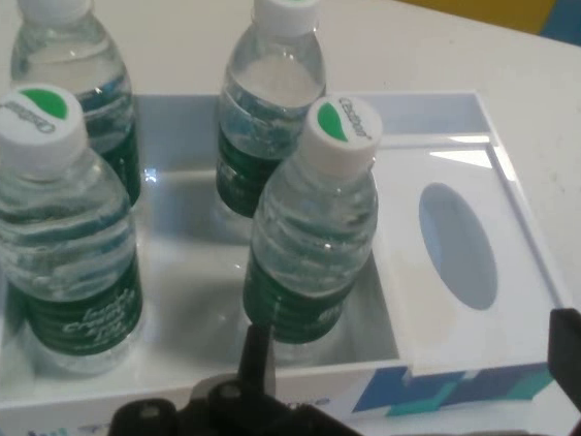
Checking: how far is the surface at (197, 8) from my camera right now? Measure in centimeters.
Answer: approximately 58.4 cm
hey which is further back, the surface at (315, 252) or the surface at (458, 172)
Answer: the surface at (458, 172)
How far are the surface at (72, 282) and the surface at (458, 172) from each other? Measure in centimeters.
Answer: approximately 24.7 cm
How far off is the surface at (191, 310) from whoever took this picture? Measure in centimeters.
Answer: approximately 39.9 cm
